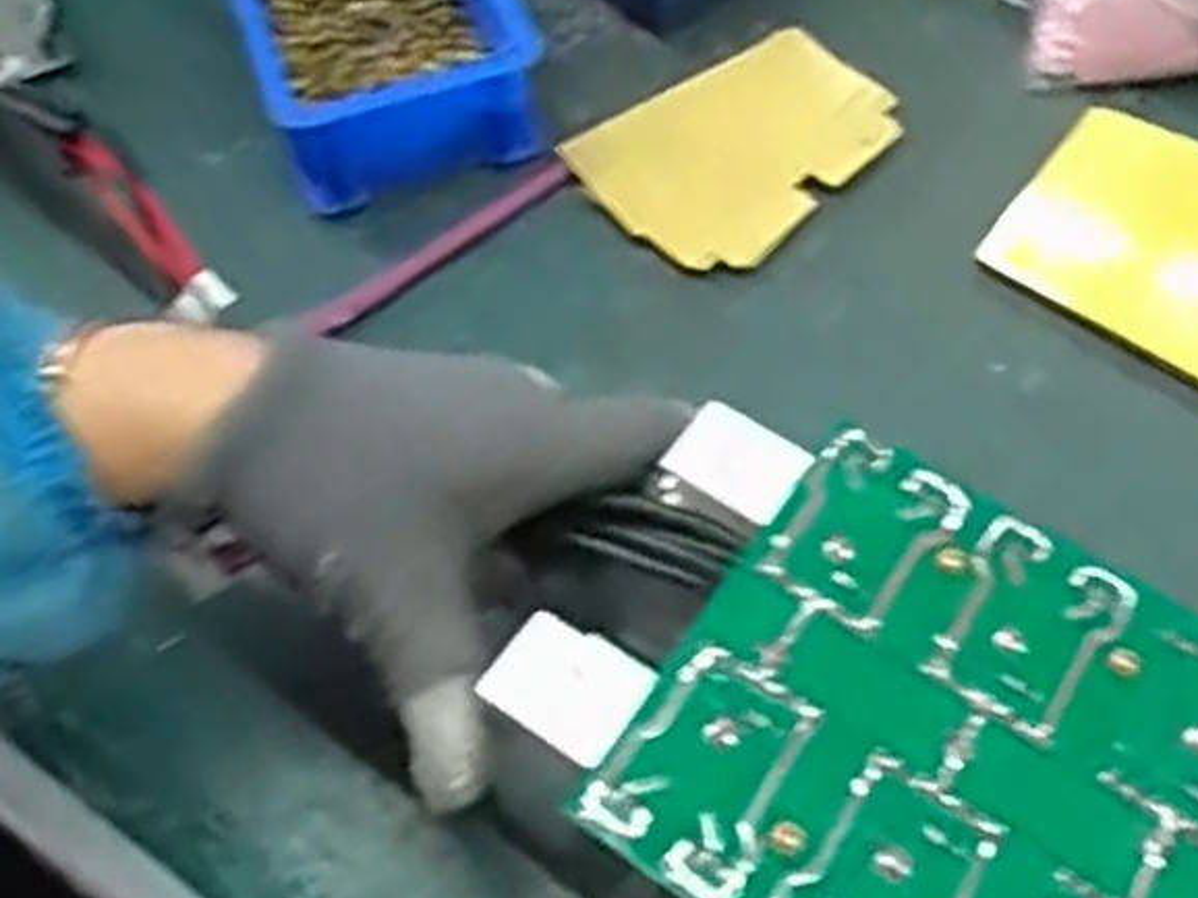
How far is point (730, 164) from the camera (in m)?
0.524
